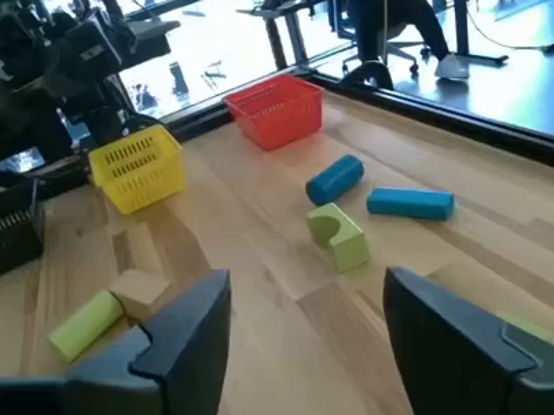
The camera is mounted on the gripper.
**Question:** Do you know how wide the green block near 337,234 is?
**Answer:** 3.4 cm

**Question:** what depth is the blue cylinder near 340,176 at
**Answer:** 46.6 cm

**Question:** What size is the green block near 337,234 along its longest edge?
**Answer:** 6.4 cm

